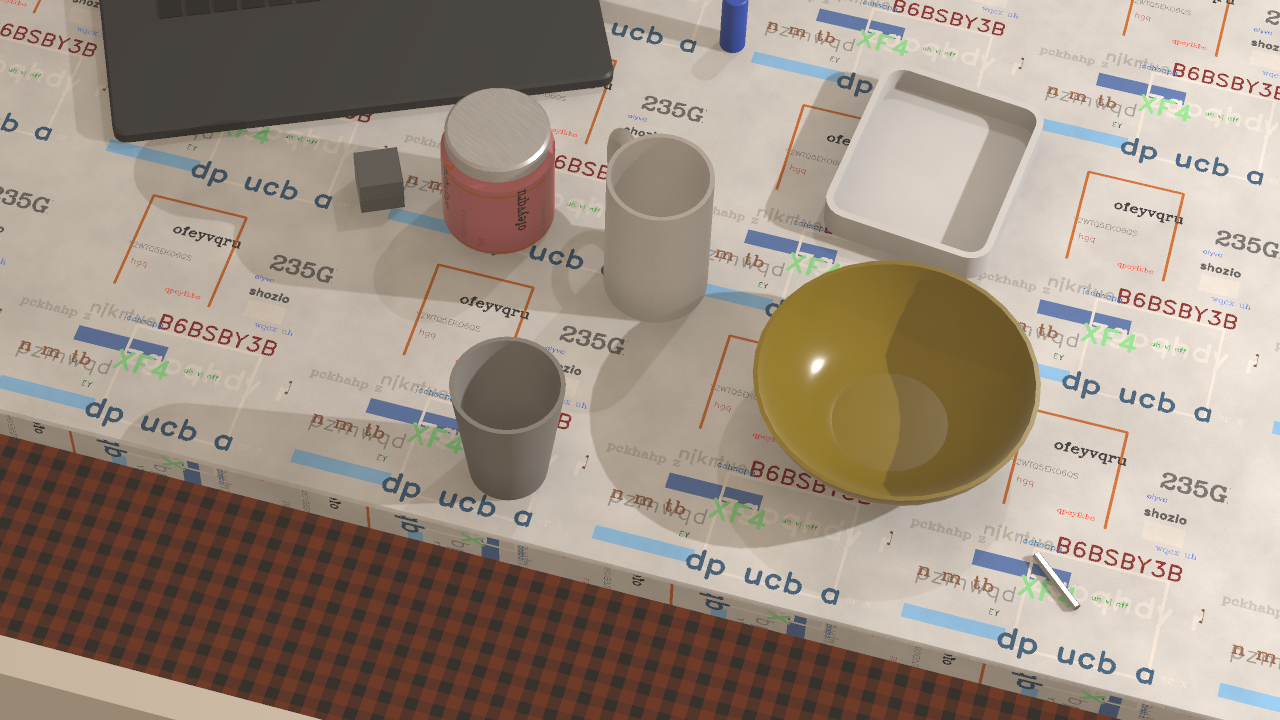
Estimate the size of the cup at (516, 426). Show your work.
Real size ≈ 10.3 cm
Edge pixels: (495, 338), (533, 491)
Size in pixels = √((533 − 495)² + (491 − 338)²) = 158 px
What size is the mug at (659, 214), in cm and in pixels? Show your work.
Real size ≈ 12.8 cm
Edge pixels: (655, 322), (662, 134)
Size in pixels = √((662 − 655)² + (322 − 134)²) = 188 px
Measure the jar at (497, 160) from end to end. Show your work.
Real size ≈ 11.0 cm
Edge pixels: (497, 88), (497, 253)
Size in pixels = 253 − 88 = 165 px
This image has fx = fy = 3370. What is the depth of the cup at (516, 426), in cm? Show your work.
Depth = focal length × real size / size in pixels = 3370 × 10.3 / 158 = 219.7 cm
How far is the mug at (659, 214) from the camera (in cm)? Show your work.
Depth = focal length × real size / size in pixels = 3370 × 12.8 / 188 = 229.4 cm
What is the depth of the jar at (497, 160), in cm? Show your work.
Depth = focal length × real size / size in pixels = 3370 × 11.0 / 165 = 224.7 cm
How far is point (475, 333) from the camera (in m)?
2.203
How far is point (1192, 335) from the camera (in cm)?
221.6
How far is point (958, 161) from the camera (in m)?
2.288
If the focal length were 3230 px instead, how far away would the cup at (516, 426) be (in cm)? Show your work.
Depth = focal length × real size / size in pixels = 3230 × 10.3 / 158 = 210.6 cm
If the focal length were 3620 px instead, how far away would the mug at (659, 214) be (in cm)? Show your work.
Depth = focal length × real size / size in pixels = 3620 × 12.8 / 188 = 246.5 cm
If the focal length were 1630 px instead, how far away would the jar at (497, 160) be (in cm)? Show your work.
Depth = focal length × real size / size in pixels = 1630 × 11.0 / 165 = 108.7 cm
